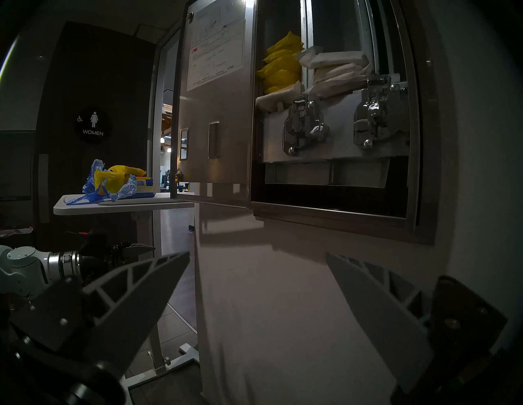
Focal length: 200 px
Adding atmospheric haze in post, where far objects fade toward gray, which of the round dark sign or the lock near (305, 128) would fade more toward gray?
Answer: The round dark sign
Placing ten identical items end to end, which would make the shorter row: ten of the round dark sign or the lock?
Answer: The lock
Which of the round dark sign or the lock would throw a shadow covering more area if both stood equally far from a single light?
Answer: The round dark sign
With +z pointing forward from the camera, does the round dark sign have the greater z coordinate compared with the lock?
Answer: Yes
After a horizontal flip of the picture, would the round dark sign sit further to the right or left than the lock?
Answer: Right
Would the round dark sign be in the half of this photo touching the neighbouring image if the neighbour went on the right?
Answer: No
